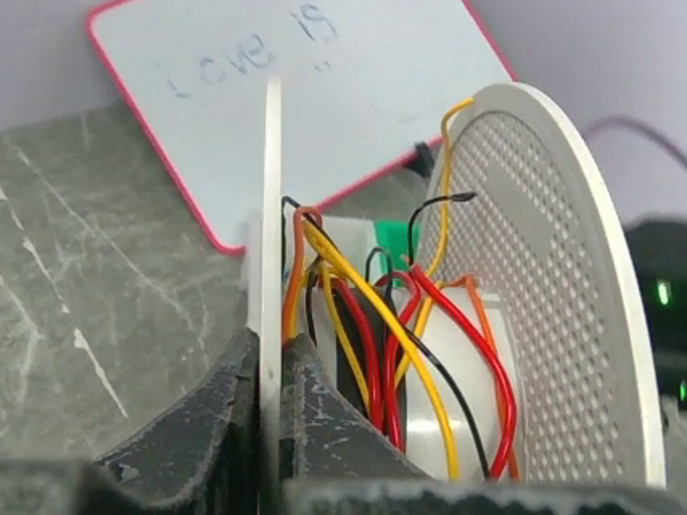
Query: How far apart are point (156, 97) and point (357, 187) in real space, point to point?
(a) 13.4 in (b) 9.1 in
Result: (b) 9.1 in
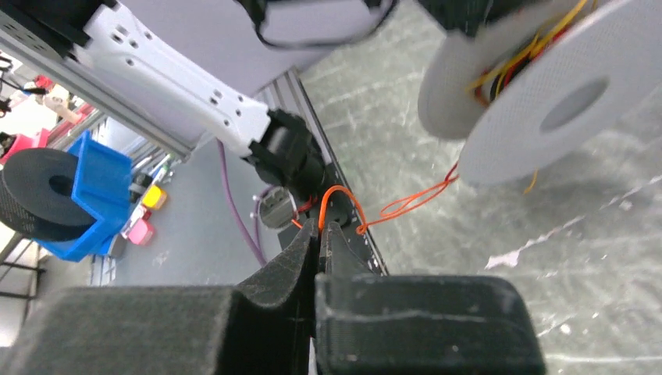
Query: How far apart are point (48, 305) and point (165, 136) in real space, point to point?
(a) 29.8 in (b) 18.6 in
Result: (a) 29.8 in
